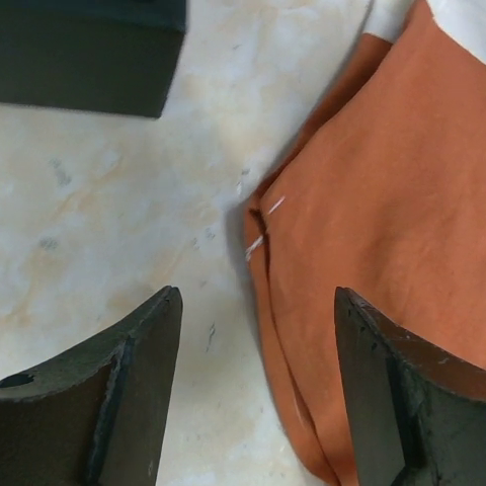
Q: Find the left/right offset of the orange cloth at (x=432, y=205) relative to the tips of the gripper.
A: right 79 mm
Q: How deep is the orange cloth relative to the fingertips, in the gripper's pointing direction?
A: 58 mm
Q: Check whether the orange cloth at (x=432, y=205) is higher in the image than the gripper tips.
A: yes
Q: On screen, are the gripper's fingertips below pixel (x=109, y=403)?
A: no
